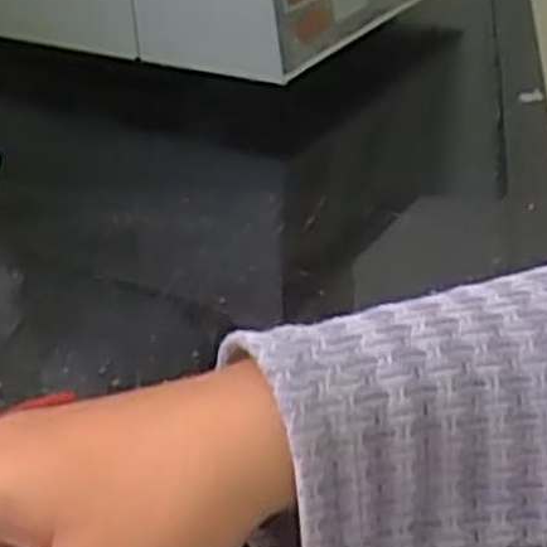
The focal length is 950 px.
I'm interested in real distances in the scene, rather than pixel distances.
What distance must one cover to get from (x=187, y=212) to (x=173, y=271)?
6.6 cm

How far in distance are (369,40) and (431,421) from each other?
536 millimetres

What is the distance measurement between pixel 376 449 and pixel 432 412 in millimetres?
20

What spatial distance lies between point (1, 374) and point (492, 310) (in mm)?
218

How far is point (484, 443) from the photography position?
274mm

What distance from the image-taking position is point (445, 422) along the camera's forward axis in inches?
10.58

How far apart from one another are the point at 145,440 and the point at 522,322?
0.12 m

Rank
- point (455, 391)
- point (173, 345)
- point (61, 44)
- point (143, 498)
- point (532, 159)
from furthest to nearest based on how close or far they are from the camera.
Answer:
point (532, 159)
point (61, 44)
point (173, 345)
point (455, 391)
point (143, 498)

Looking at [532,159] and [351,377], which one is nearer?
[351,377]

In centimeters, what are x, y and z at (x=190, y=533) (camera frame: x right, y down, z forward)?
(-2.1, 6.7, 24.8)

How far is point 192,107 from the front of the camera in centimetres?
69.9

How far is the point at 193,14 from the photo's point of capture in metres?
0.67

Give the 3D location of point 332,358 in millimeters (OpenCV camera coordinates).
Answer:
(16, 23, 264)

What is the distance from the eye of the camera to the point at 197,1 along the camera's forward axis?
0.66m

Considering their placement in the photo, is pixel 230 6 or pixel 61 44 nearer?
pixel 230 6

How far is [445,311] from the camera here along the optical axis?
11.27 inches

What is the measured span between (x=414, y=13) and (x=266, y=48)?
8.42 inches

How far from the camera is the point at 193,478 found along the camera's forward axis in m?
0.25

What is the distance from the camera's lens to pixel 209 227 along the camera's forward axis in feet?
1.63

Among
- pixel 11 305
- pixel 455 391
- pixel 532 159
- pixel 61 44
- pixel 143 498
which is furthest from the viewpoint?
pixel 532 159

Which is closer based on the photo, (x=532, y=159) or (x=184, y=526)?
(x=184, y=526)

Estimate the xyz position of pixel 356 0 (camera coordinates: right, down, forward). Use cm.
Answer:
(6.4, -21.1, 73.0)

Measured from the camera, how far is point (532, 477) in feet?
0.92
